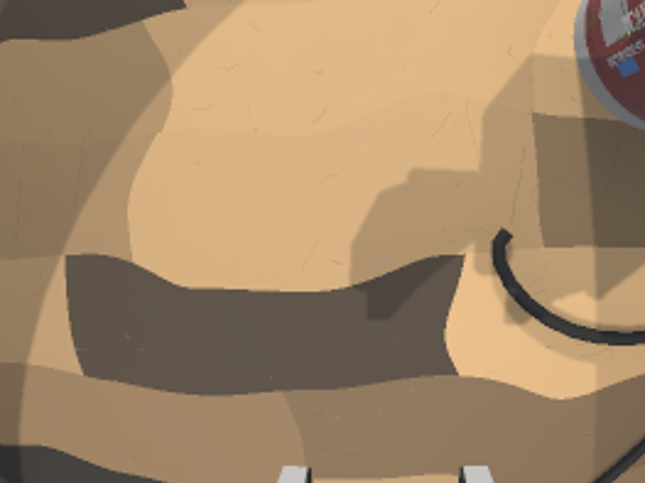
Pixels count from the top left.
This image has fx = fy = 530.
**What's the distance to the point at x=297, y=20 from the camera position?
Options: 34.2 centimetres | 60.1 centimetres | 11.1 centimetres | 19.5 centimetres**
19.5 centimetres

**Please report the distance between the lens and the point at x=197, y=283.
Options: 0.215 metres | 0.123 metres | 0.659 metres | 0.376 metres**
0.215 metres

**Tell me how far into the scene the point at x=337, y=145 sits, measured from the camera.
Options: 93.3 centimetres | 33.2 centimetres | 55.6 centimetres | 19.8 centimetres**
19.8 centimetres

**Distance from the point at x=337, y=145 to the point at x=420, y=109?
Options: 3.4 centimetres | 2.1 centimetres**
3.4 centimetres

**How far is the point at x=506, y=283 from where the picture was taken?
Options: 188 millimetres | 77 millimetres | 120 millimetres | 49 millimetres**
188 millimetres

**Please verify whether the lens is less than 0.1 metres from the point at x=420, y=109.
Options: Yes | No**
No

